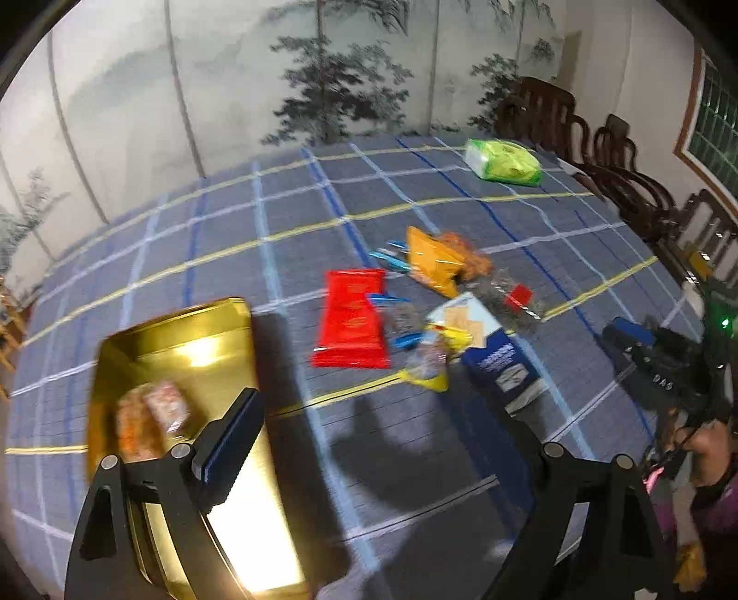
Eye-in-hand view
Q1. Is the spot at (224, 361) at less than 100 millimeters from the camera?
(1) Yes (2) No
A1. (2) No

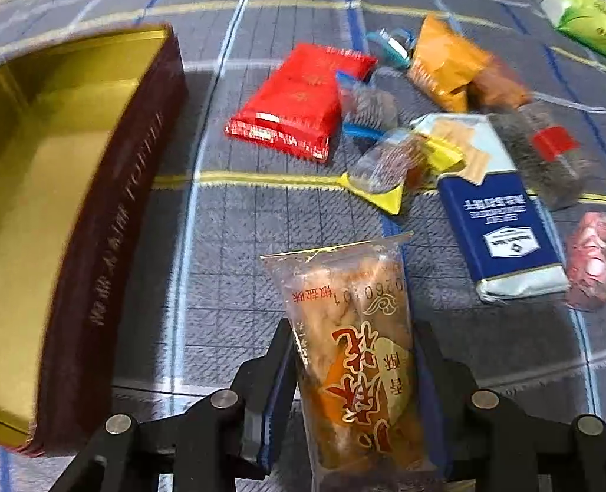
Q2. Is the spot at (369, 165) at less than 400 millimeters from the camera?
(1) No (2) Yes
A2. (2) Yes

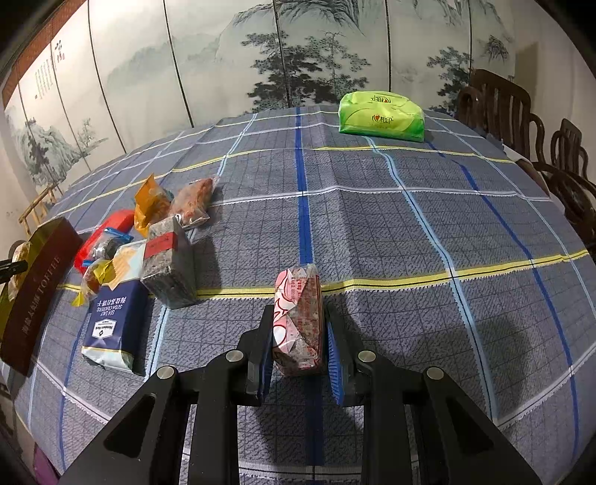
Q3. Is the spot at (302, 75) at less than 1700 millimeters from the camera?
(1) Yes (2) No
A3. (1) Yes

